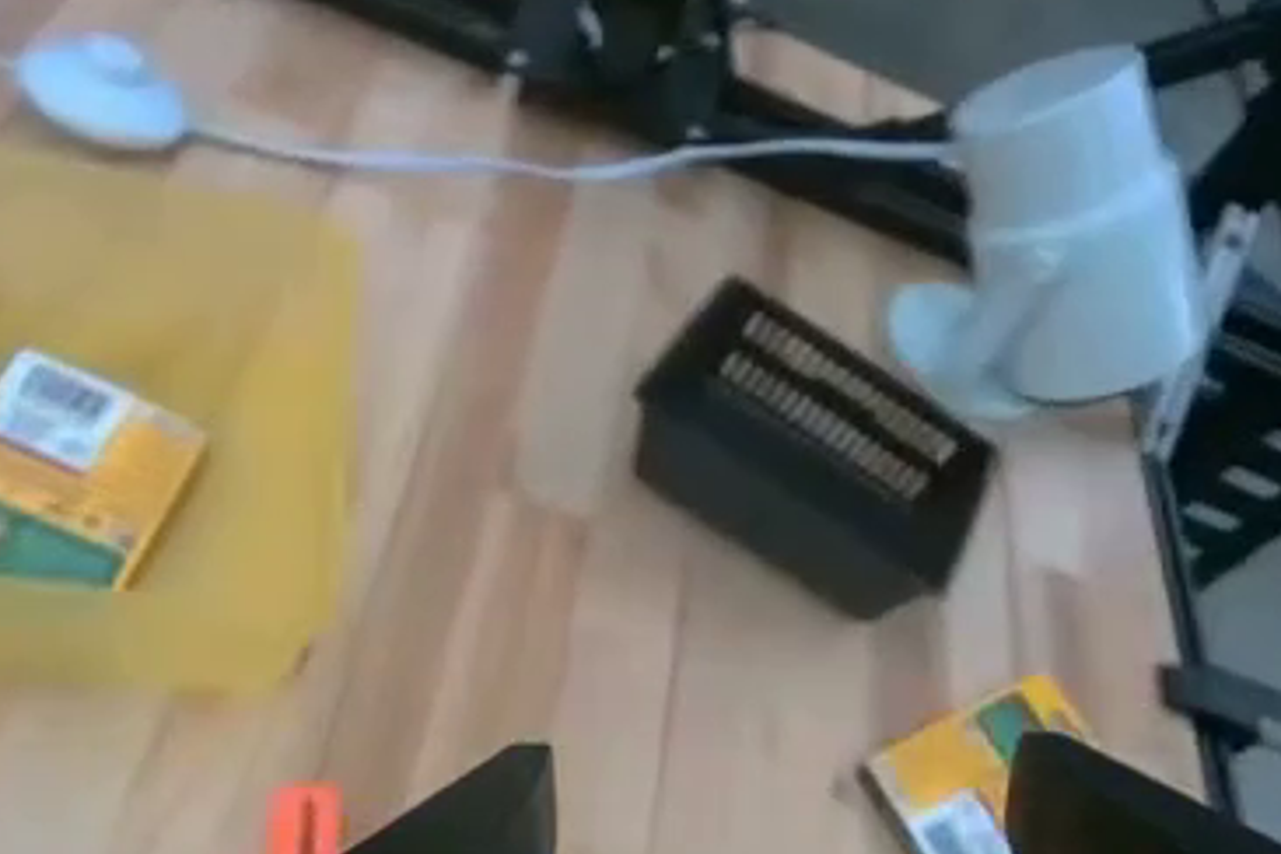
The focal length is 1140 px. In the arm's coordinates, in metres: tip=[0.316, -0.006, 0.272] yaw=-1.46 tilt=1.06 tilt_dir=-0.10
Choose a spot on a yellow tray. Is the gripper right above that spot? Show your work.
Yellow tray: pixel (183, 285)
Going straight down, the gripper lands: below the image
Error right in the image: about -0.140 m
Error up in the image: about 0.330 m
Image right, in the arm's axes = (cos(yaw), sin(yaw)) = (cos(-1.46), sin(-1.46)) = (0.111, -0.994)
Image up, in the arm's axes = (-sin(yaw), cos(yaw)) = (0.994, 0.111)
Move = error right * image right + error up * image up = -0.140 * (0.111, -0.994) + 0.330 * (0.994, 0.111) = (0.312, 0.176) m
Target = tip + move = (0.316, -0.006) + (0.312, 0.176) = (0.628, 0.170) m
Length of the move = sqrt(0.312^2 + 0.176^2) = 0.358 m
Lined up (within 0.02 m)? 0.358 >= 0.02, so no
